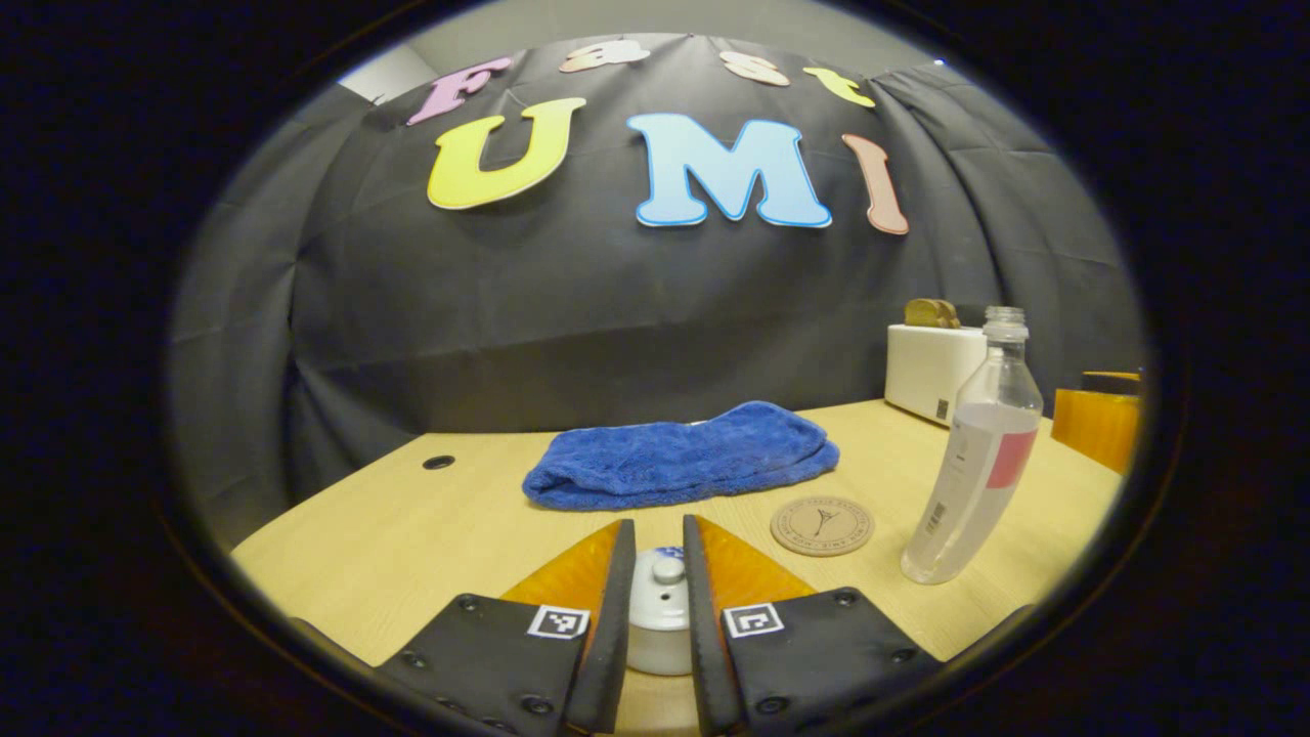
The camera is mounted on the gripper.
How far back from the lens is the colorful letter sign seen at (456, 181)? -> 45.4 centimetres
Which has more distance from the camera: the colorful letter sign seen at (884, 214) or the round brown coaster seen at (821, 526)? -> the colorful letter sign
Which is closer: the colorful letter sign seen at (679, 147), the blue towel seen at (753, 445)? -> the blue towel
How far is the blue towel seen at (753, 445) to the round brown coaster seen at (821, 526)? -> 16.1 centimetres
